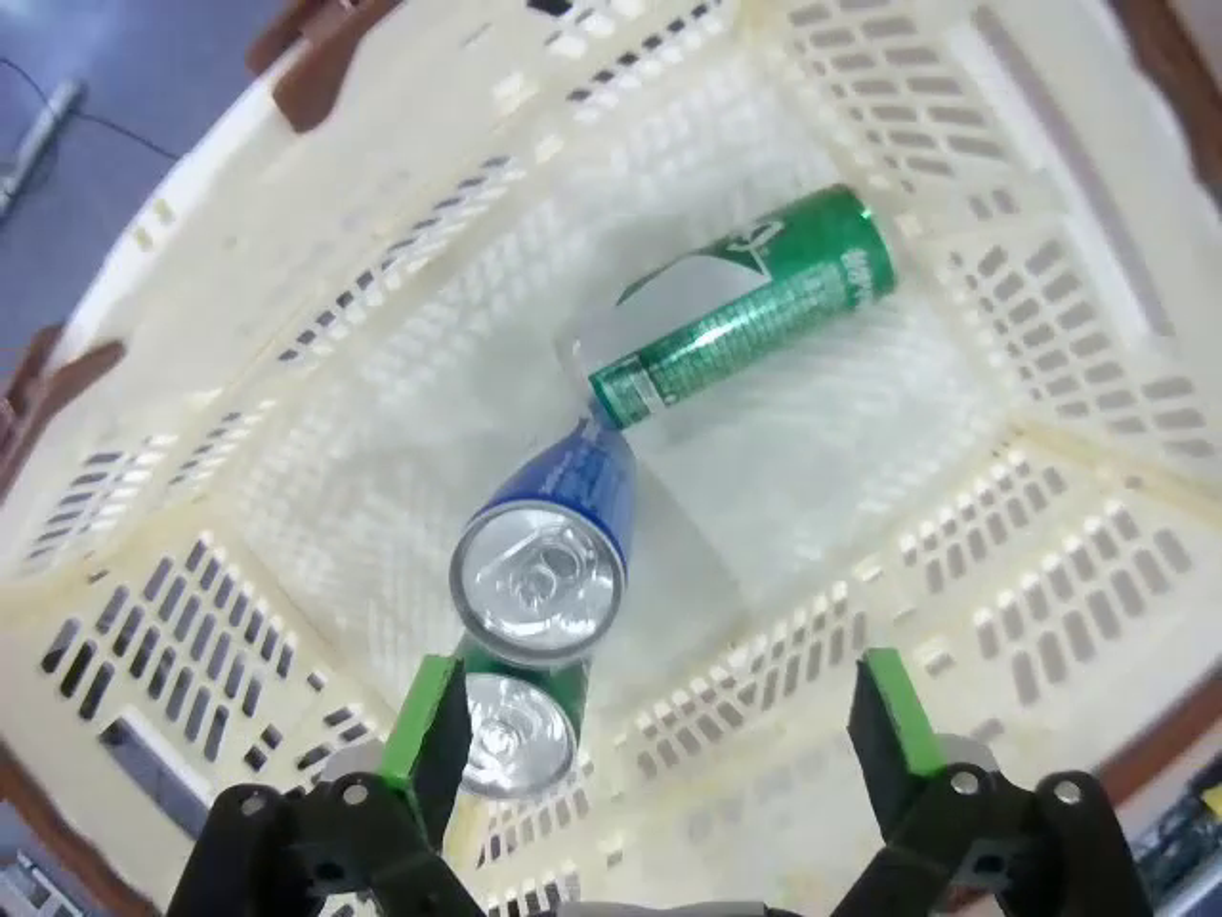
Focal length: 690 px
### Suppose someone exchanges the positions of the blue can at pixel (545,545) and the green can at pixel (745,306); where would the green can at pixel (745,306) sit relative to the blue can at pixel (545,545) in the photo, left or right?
Left

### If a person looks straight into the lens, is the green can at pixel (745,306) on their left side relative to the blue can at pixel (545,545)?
Yes

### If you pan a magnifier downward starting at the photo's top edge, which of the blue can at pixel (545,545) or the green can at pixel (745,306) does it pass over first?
The green can

